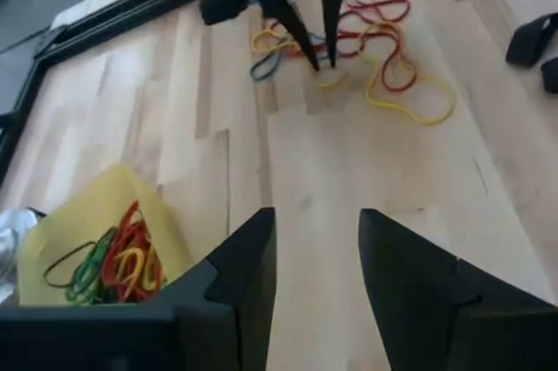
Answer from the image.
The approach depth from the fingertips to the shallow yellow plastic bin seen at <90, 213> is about 23.4 cm.
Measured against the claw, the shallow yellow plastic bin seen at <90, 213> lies left.
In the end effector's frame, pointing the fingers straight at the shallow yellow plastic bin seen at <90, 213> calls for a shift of 19.5 cm to the left and 12.2 cm down.
